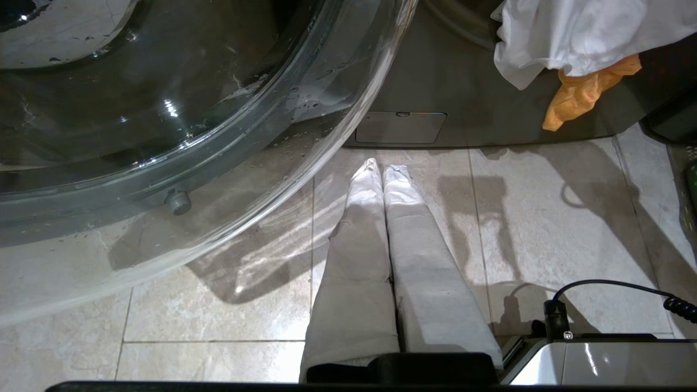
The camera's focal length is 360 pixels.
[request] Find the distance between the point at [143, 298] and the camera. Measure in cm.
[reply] 65.7
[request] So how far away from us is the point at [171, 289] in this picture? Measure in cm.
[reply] 66.3
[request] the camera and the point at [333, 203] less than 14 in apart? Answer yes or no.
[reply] No
